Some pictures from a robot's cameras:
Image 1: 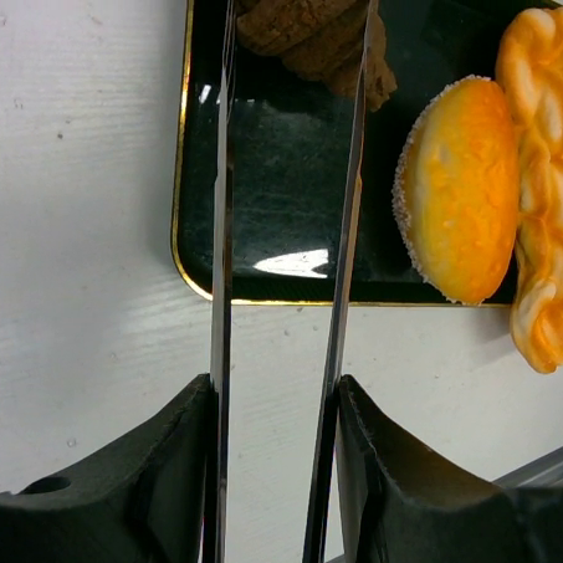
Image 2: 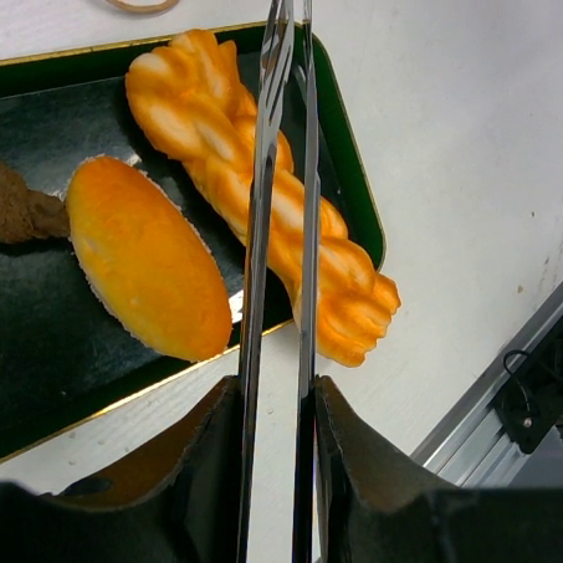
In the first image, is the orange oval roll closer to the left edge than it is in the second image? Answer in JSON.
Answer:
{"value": "no"}
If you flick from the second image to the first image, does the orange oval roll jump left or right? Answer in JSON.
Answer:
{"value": "right"}
